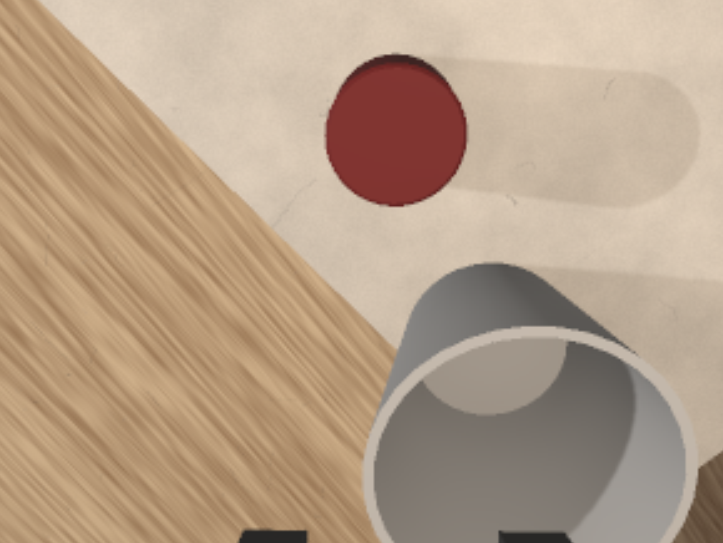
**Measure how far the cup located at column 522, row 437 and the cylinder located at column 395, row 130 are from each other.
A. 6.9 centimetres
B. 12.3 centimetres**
B

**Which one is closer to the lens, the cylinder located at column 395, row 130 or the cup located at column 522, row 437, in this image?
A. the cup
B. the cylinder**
B

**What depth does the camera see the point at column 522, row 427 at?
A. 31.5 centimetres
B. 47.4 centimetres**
A

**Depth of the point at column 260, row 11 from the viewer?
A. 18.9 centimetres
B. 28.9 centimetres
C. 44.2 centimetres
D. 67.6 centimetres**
B

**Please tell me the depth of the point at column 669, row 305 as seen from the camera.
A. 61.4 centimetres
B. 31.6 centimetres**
B

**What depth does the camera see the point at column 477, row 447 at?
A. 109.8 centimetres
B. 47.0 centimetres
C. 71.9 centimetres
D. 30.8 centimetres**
D

